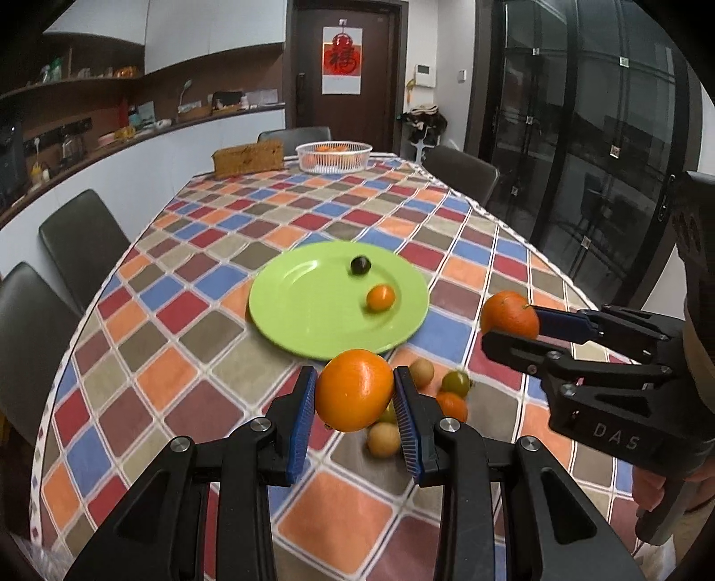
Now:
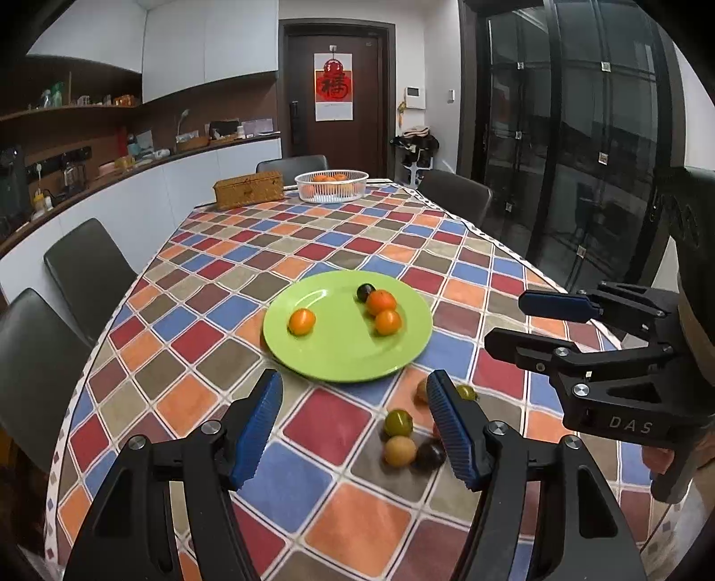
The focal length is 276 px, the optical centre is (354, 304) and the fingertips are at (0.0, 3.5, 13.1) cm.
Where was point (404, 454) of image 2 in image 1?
[387, 443]
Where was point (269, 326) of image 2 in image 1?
[255, 297]
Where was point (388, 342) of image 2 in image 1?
[380, 318]
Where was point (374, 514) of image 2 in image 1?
[353, 506]
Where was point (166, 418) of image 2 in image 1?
[145, 392]
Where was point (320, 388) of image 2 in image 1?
[303, 365]
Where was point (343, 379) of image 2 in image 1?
[329, 357]
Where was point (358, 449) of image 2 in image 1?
[340, 434]
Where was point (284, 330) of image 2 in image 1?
[271, 301]
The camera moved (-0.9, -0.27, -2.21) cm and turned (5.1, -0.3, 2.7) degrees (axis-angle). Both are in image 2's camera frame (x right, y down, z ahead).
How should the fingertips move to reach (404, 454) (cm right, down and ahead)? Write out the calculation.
In image 1: (387, 443)
Lens distortion: too large to triangulate
Depth ≈ 20.4 cm
Right of the camera ≈ 4.1 cm
Down from the camera ≈ 12.6 cm
From the fingertips = (right, down, depth) − fingertips = (4.1, 12.6, 20.4) − (0.0, 3.5, 13.1) = (4.1, 9.1, 7.3) cm
Between the fingers? no
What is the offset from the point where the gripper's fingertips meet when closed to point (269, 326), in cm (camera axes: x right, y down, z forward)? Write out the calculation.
In image 1: (255, 297)
Lens distortion: too large to triangulate
Depth ≈ 33.8 cm
Right of the camera ≈ -10.9 cm
Down from the camera ≈ 2.9 cm
From the fingertips = (right, down, depth) − fingertips = (-10.9, 2.9, 33.8) − (0.0, 3.5, 13.1) = (-10.9, -0.6, 20.7) cm
Between the fingers? no
